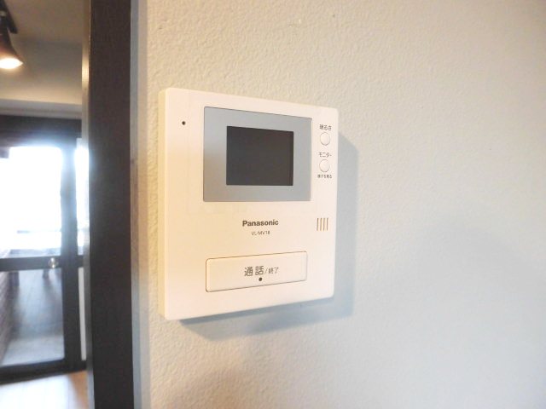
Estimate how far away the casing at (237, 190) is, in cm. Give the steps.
Edge pixels: (247, 96), (247, 310)
True size ≈ 13.8 cm
Size in pixels = 310 - 96 = 214 px
Focal length ≈ 380 px
Distance from the camera = focal length · true size / size in pixels = 380 · 13.8 / 214 = 24.5 cm
